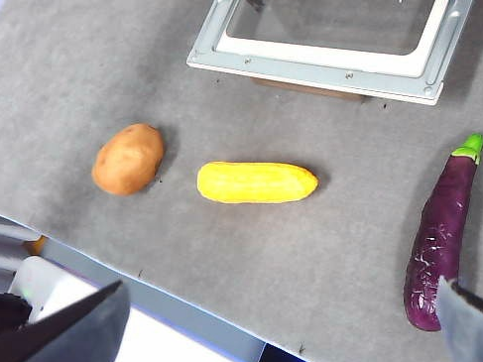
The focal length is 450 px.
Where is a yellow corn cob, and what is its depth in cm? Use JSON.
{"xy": [257, 181], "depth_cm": 44.1}
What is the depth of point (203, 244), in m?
0.497
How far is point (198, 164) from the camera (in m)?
0.527
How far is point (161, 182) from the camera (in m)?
0.544
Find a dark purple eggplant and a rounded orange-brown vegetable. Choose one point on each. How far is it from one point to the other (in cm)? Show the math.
Dark purple eggplant: at (442, 230), depth ≈ 35.6 cm
Rounded orange-brown vegetable: at (128, 158), depth ≈ 50.9 cm
Difference in the image plane ≈ 31.3 cm
Depth difference = 50.9 - 35.6 = 15.3 cm
Distance = sqrt(difference in the image plane^2 + depth difference^2) = sqrt(31.3^2 + 15.3^2) = 34.8 cm
